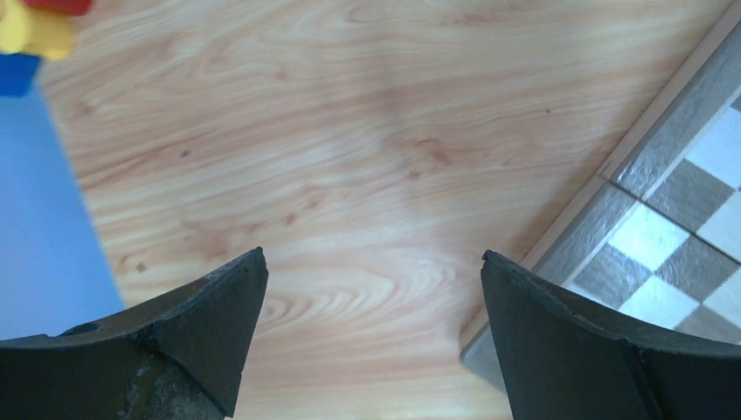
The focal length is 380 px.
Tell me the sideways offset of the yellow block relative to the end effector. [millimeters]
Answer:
Around 230 millimeters left.
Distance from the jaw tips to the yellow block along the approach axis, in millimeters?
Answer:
173 millimeters along the approach axis.
